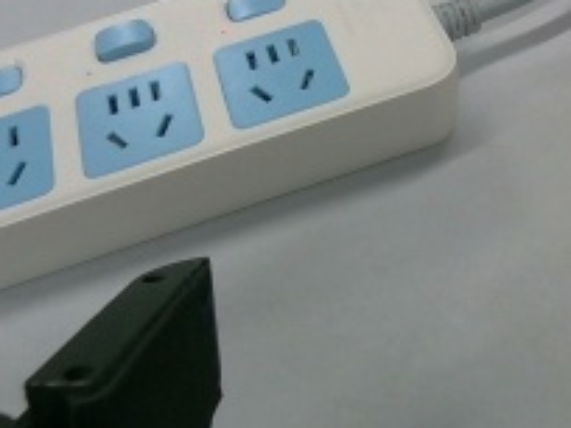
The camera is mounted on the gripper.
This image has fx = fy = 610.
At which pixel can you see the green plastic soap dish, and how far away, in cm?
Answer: There isn't a green plastic soap dish in this view.
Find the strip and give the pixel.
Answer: (169,107)
